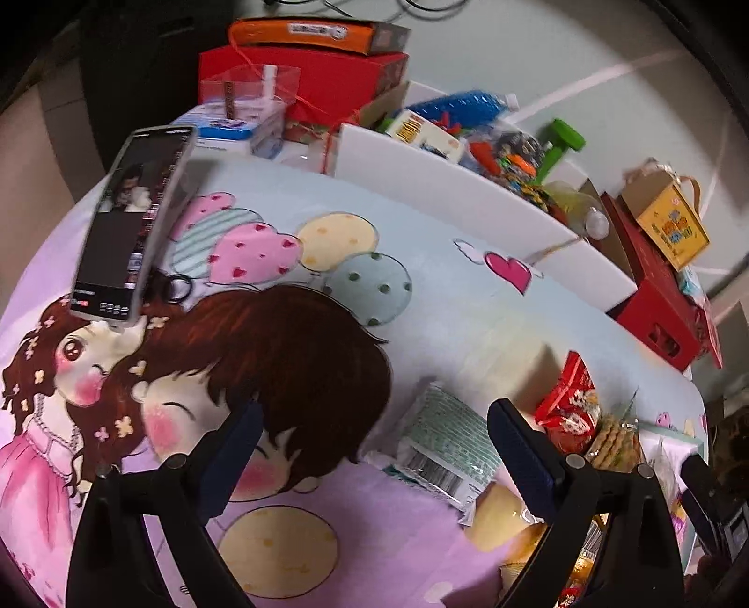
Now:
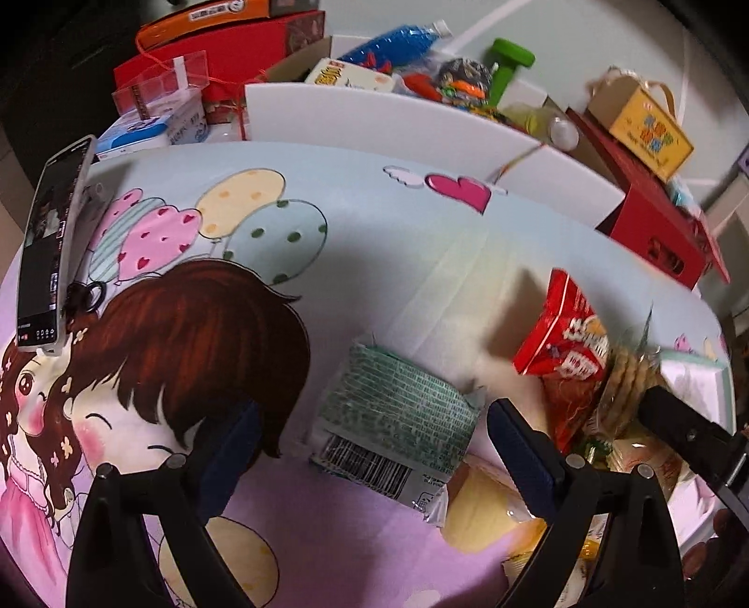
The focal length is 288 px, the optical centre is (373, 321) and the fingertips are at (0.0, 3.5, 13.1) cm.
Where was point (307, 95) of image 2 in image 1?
[395, 151]
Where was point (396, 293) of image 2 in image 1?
[458, 352]
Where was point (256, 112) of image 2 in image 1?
[347, 153]
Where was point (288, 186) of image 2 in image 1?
[380, 240]
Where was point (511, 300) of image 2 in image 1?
[535, 369]
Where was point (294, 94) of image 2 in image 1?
[384, 147]
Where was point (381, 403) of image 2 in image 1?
[448, 431]
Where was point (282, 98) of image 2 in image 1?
[373, 147]
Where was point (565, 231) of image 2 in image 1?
[583, 316]
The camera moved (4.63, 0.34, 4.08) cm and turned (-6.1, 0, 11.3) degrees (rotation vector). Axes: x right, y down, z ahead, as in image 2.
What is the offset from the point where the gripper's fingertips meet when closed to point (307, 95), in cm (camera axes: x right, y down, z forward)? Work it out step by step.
Match in image 1: (395, 151)
Lens distortion: too large to triangulate
Estimated depth ≈ 18.9 cm
Right of the camera ≈ -5.7 cm
Down from the camera ≈ -19.8 cm
From the fingertips = (right, down, depth) − fingertips = (-5.7, -19.8, 18.9) − (0.0, 3.5, 13.1) = (-5.7, -23.3, 5.8) cm
Between the fingers? no
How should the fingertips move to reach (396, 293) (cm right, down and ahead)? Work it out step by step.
Match in image 1: (458, 352)
Lens distortion: small
With the camera's turn undone = (458, 352) rotated by (6.1, 0, -11.3) degrees = (459, 304)
Parallax in x = 459 − 396 = 63 px
Pixels from centre = 459 − 373 = 86 px
Depth = (focal length × move right − pixels from centre × move ahead) / parallax = (288 × 4.63 − 86 × 4.08) / 63 = (1333.44 − 350.88) / 63 = 982.56 / 63 = 15.6 cm
Right of the camera = (x − centre x) × depth / focal length = (396 − 373) × 15.6 / 288 = 1.2 cm
Down from the camera = (y − centre y) × depth / focal length = (293 − 321) × 15.6 / 288 = -1.5 cm
From the fingertips = (right, down, depth) − fingertips = (1.2, -1.5, 15.6) − (0.0, 3.5, 13.1) = (1.2, -5.0, 2.5) cm
Between the fingers? no
